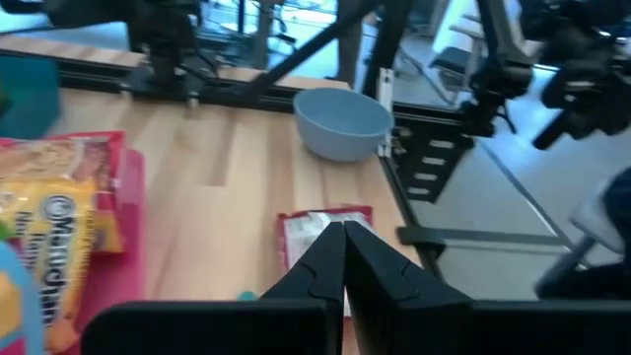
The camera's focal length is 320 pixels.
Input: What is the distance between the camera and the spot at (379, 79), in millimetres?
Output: 556 millimetres
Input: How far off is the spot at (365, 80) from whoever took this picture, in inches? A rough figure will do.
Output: 23 inches
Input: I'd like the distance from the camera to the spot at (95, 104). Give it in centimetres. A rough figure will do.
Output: 50 centimetres
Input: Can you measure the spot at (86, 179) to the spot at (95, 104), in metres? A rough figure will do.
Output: 0.30 metres
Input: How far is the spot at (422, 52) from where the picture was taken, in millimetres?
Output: 3477 millimetres
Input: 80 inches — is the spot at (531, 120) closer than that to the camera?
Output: no
